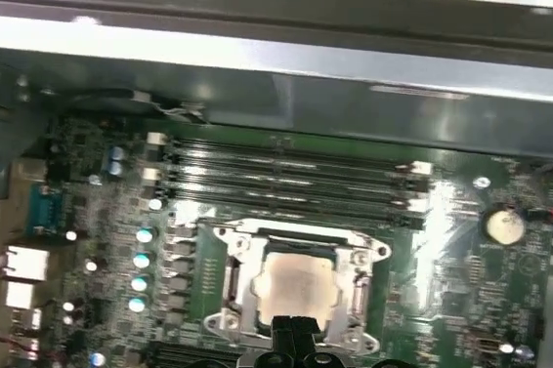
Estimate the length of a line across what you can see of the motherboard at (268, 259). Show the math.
Real size ≈ 29.1 cm
Edges: (63, 265), (549, 253)
Size in pixels = √((549 - 63)² + (265 - 253)²) = 486 px
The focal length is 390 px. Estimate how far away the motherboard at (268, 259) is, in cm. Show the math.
Depth = focal length × real size / size in pixels = 390 × 29.1 / 486 = 23.4 cm
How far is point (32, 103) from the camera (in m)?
0.18
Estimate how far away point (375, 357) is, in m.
0.23
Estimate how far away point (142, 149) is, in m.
0.24
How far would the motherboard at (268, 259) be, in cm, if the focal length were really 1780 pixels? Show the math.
Depth = focal length × real size / size in pixels = 1780 × 29.1 / 486 = 106.6 cm
